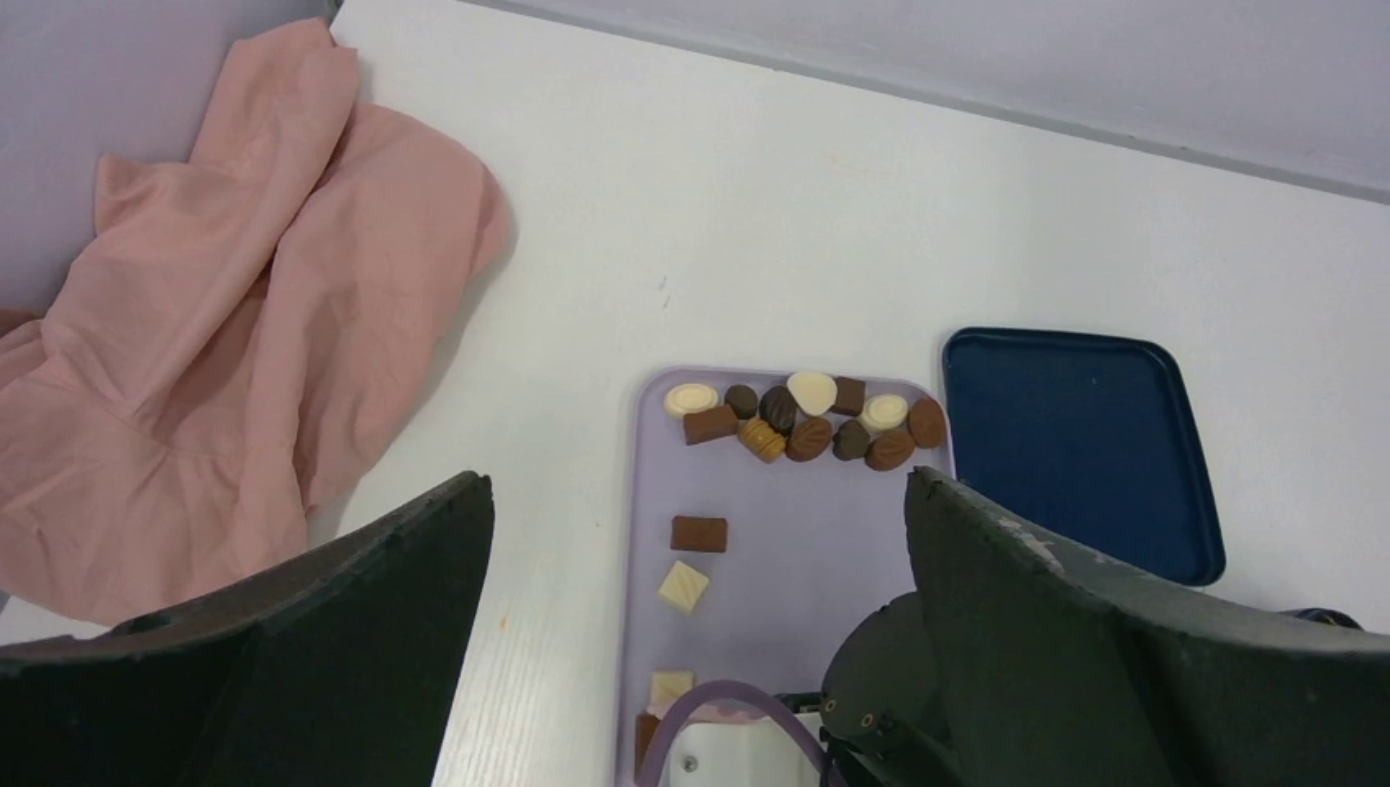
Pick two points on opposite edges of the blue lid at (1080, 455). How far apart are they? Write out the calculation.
Actual size ≈ 19.0 cm
Opposite edges: (952, 445), (1206, 465)
Size in the image = √((1206 - 952)² + (465 - 445)²) = 255 px
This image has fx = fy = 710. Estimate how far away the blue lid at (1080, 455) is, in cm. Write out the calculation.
Depth = focal length · actual size / size in the image = 710 · 19.0 / 255 = 52.9 cm
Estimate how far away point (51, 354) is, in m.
0.373
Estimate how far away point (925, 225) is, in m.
0.575
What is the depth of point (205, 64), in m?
0.519
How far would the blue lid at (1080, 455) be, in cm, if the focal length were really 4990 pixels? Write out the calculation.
Depth = focal length · actual size / size in the image = 4990 · 19.0 / 255 = 371.8 cm
